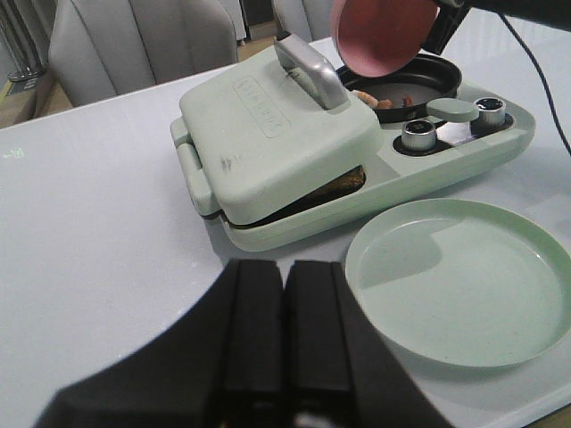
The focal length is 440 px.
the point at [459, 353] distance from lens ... 33.1 centimeters.
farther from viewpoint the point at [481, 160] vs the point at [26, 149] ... The point at [26, 149].
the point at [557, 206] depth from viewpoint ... 44.3 centimeters.
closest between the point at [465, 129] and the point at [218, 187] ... The point at [218, 187].
